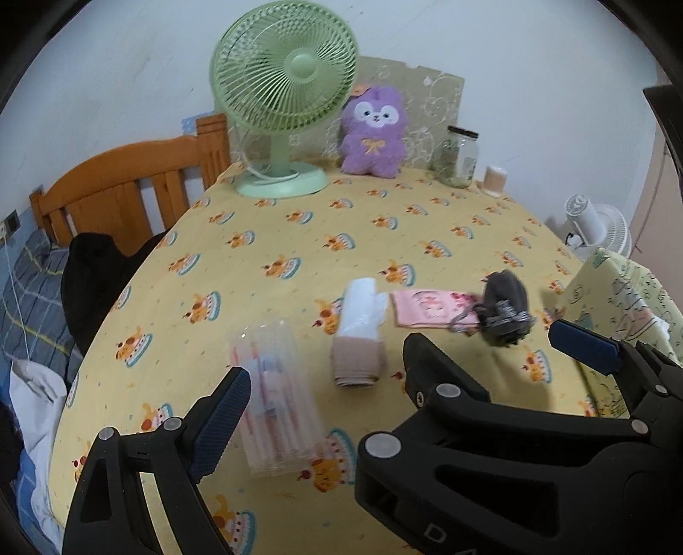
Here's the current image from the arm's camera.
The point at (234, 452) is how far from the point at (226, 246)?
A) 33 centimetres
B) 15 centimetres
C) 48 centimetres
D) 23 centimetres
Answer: D
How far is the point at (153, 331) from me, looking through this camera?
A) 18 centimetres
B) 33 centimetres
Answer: A
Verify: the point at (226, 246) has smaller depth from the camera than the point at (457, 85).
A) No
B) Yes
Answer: B
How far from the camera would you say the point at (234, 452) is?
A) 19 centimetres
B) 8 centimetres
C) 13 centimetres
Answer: C
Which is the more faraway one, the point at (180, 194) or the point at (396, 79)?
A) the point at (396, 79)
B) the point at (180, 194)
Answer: B
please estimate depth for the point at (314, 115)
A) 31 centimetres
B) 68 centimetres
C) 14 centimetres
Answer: A
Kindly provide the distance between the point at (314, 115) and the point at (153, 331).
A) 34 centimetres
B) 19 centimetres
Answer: A
